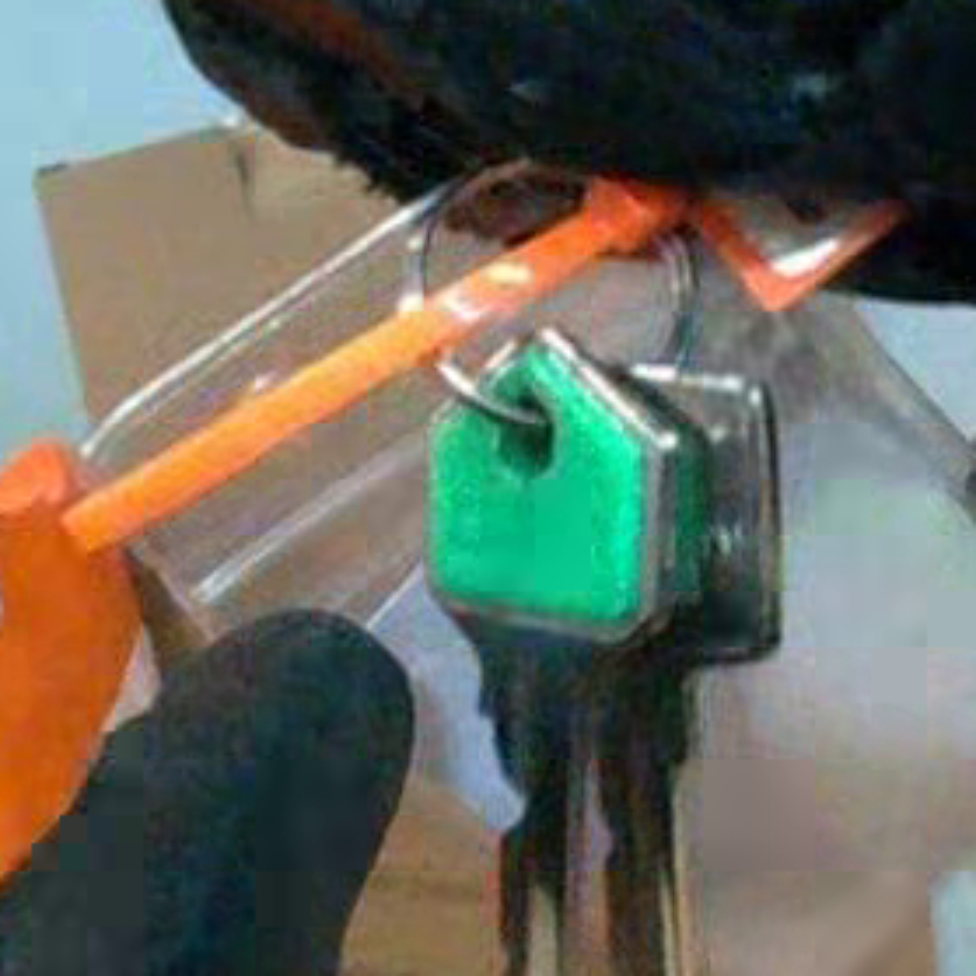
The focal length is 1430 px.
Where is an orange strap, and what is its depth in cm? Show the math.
Location: (627, 215)
Endpoints: (68, 530), (663, 189)
Size in pixels = sqrt((663 - 68)^2 + (530 - 189)^2) = 686 px
True size: about 4.4 cm
Depth = focal length * true size / size in pixels = 1430 * 4.4 / 686 = 9.2 cm
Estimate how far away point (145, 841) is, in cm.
7.1
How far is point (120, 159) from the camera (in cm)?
36.2
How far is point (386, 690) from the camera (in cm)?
10.5
